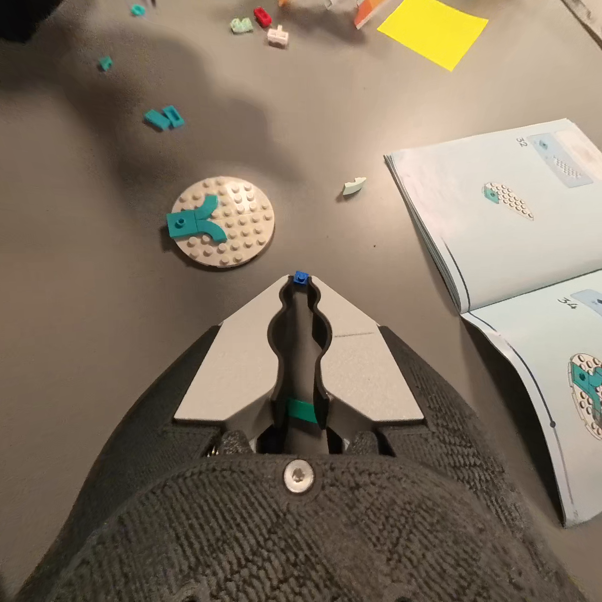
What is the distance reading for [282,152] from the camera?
0.181 m

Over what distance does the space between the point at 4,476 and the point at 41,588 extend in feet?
0.418

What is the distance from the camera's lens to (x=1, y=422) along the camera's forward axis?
0.123 m

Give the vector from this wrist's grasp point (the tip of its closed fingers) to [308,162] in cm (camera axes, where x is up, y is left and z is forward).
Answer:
(8.6, -0.5, 2.8)

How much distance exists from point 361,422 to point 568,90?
0.353 m

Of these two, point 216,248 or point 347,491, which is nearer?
point 347,491

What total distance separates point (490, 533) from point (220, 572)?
45 mm

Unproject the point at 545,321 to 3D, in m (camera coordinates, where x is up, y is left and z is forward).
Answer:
(-0.012, -0.142, 0.147)

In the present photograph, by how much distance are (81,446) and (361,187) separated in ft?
0.722

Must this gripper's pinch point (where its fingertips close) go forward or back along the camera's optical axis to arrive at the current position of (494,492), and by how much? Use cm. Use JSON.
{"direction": "back", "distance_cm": 10.2}

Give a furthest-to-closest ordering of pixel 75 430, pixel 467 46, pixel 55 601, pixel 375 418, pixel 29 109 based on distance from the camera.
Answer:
pixel 467 46
pixel 29 109
pixel 75 430
pixel 375 418
pixel 55 601

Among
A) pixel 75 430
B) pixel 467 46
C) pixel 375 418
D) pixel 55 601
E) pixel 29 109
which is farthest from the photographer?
pixel 467 46

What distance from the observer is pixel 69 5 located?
0.659 feet

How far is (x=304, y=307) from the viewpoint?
0.499ft

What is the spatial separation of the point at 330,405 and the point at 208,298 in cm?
10.5

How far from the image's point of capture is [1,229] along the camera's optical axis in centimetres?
14.8

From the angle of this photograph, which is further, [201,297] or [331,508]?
[201,297]

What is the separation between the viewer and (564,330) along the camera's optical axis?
0.143m

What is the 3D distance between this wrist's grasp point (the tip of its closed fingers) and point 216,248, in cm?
5.5

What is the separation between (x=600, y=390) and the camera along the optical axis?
0.132 m

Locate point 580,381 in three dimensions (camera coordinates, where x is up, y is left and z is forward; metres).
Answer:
(-0.042, -0.147, 0.133)

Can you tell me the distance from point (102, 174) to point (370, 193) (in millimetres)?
178

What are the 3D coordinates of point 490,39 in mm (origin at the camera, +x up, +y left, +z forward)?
(245, -177, 236)

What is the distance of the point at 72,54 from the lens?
0.617ft

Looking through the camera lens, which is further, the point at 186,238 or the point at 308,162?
the point at 308,162

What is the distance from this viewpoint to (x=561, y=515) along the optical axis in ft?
0.434

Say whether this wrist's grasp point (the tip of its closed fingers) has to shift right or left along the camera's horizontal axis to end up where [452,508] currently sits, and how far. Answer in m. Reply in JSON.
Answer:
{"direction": "right", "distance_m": 0.028}
